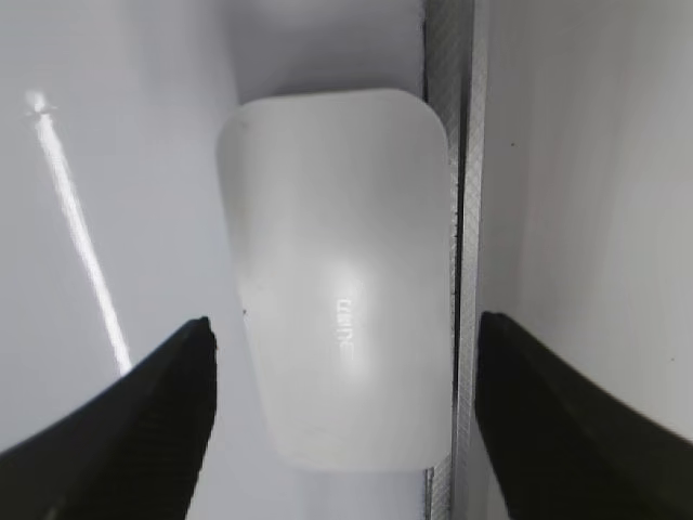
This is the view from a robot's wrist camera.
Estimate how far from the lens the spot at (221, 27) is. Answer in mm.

171 mm

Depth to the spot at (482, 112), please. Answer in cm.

18.0 cm

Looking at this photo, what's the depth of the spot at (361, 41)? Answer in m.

0.169 m

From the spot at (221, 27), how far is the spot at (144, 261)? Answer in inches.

3.7 in

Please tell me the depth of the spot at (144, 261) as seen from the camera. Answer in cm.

21.0 cm

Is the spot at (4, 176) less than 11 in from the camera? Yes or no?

yes

